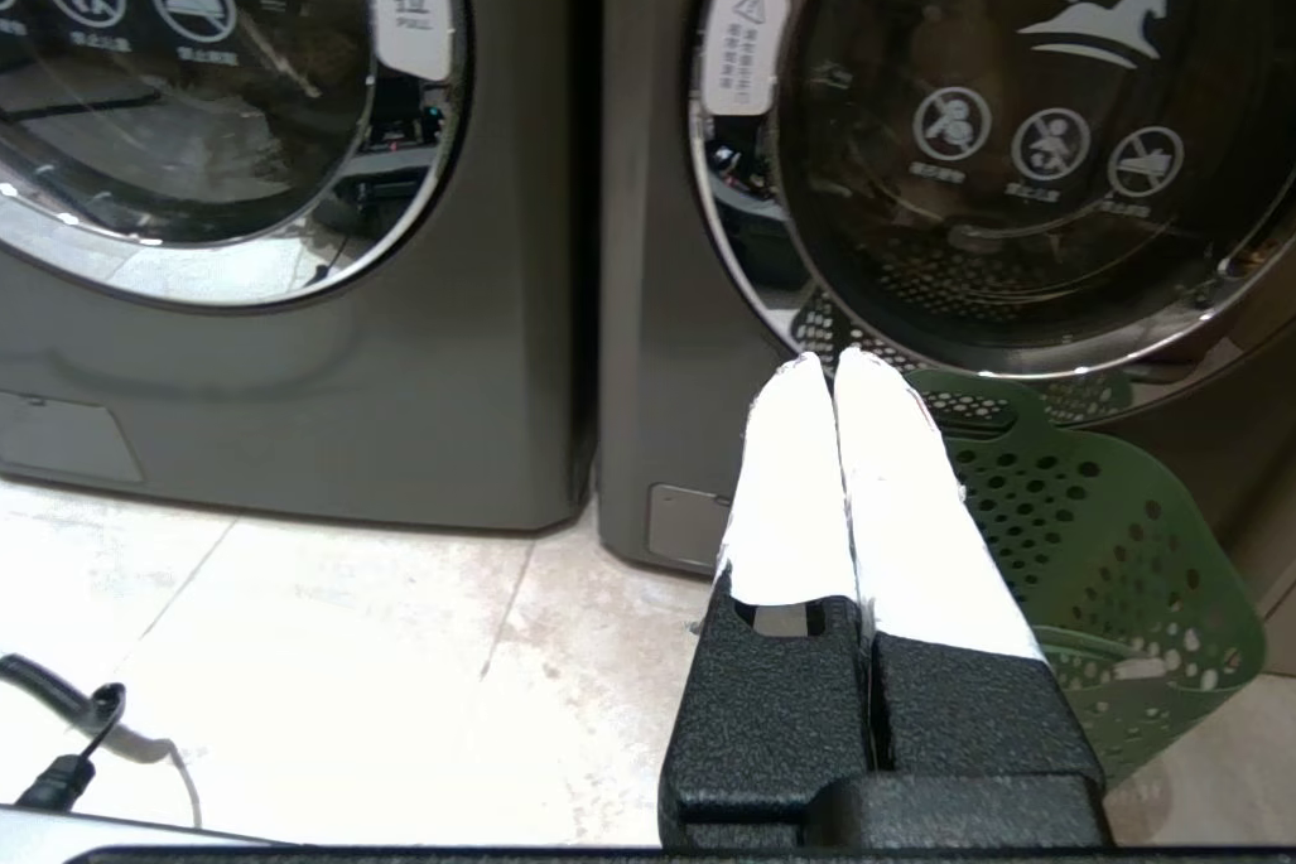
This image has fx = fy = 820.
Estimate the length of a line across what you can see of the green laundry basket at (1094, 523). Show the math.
True span ≈ 28.3 cm
Opposite edges: (1024, 385), (1195, 721)
Span in the image = √((1195 - 1024)² + (721 - 385)²) = 377 px
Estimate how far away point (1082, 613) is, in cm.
80.2
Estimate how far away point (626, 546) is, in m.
0.907
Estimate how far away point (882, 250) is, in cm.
64.9
